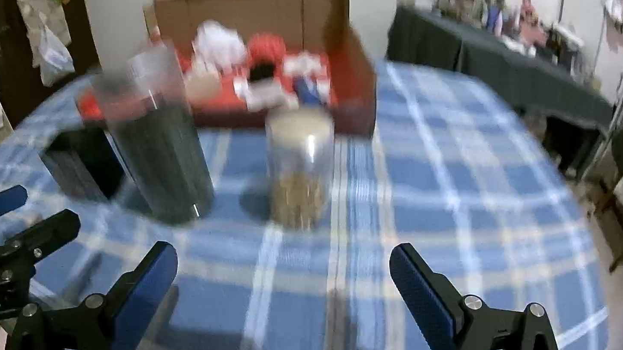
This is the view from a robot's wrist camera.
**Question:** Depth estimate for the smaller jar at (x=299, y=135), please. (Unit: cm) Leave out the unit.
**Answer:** 14.9

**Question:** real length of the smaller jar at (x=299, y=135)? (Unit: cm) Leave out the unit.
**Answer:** 8.4

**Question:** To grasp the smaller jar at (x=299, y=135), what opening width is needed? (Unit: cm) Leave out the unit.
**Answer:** 4.1

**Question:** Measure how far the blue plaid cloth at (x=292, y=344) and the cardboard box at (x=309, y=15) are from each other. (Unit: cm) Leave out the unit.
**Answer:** 45.8

